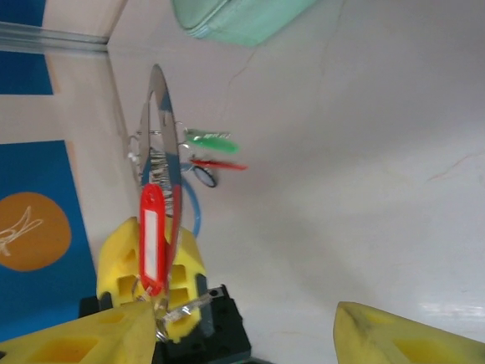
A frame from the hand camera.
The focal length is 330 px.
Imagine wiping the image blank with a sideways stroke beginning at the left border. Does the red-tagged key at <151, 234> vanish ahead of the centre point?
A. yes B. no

A.

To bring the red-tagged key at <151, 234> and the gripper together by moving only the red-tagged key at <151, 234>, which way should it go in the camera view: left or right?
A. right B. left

A.

